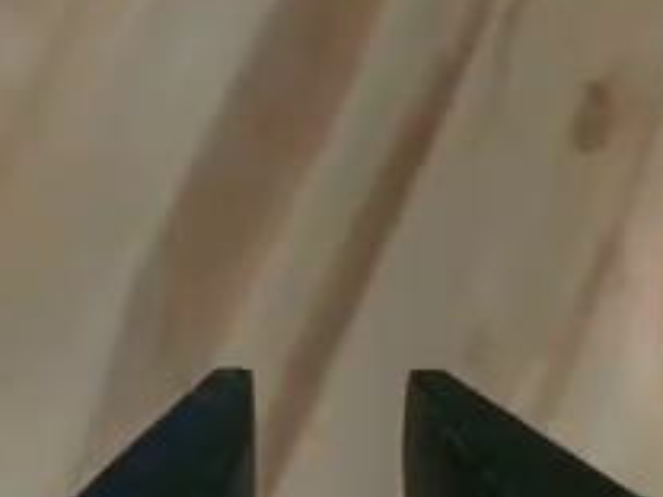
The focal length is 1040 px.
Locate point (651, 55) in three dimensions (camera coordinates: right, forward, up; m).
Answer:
(0.147, 0.488, 0.089)

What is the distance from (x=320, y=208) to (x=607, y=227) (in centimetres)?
13.6

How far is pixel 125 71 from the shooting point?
39.9cm

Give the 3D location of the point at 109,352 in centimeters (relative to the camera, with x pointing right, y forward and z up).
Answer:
(-8.5, 38.8, -3.9)

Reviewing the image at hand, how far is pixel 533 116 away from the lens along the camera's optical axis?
463mm

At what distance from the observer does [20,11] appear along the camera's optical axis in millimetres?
386

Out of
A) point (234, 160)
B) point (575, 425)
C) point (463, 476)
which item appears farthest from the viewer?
point (575, 425)

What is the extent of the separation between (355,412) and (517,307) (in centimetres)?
8.7

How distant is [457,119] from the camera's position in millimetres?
449

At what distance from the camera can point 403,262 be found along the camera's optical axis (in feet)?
1.426

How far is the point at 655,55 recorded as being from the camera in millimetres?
489

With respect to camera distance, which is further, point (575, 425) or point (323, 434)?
point (575, 425)

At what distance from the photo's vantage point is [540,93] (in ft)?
1.526

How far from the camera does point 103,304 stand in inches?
15.30

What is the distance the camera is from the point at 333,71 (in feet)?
1.411

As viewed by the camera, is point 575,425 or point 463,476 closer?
point 463,476

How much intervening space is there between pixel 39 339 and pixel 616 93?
10.97 inches

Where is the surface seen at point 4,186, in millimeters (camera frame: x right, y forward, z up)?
(-123, 379, 23)

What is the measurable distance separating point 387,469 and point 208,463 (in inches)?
13.90

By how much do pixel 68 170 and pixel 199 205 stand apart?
0.053m

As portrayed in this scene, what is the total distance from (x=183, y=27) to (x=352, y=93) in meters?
0.075

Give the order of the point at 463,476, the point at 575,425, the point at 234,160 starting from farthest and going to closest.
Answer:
the point at 575,425, the point at 234,160, the point at 463,476
